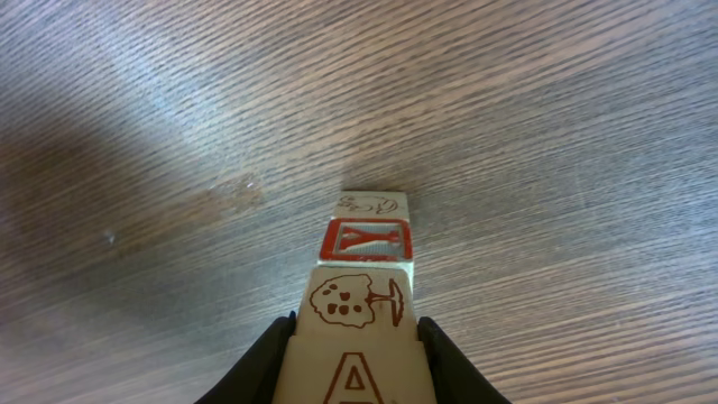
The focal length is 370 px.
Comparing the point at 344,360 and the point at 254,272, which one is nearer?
the point at 344,360

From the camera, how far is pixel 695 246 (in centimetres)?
16.4

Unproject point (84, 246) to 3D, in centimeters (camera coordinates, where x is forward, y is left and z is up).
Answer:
(19.1, 14.4, -2.4)

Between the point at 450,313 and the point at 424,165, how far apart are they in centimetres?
8.2

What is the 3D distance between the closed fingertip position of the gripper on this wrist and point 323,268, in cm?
2.1

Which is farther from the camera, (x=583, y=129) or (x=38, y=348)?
(x=38, y=348)

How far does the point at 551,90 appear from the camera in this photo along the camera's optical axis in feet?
0.471

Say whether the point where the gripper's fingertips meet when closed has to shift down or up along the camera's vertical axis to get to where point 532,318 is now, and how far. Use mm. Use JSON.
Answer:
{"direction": "down", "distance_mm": 25}

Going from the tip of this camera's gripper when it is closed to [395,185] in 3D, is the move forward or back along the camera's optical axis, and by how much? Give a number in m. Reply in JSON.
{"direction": "forward", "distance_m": 0.069}

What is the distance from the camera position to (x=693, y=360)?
188mm

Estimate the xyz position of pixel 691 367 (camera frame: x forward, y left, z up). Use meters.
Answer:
(0.190, -0.177, -0.088)

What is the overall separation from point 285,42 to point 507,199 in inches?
4.56

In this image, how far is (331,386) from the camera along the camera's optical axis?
6.8cm

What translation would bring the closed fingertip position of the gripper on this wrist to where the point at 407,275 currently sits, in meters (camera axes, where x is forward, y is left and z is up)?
(0.013, -0.016, 0.013)

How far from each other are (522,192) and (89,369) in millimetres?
275

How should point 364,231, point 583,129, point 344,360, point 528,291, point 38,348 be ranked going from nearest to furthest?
point 344,360 → point 364,231 → point 583,129 → point 528,291 → point 38,348

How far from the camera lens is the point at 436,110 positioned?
0.492 ft

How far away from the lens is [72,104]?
0.530 feet

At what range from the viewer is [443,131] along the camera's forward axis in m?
0.153

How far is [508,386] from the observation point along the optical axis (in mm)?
205

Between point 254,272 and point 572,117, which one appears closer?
point 572,117

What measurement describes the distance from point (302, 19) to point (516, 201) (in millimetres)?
119

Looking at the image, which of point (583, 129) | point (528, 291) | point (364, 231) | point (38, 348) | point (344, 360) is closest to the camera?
point (344, 360)

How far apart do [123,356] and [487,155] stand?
0.238 meters

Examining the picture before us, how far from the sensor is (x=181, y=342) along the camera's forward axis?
0.212m

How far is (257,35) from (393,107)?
0.061m

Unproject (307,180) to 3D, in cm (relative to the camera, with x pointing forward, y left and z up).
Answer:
(16.6, 2.2, 1.0)
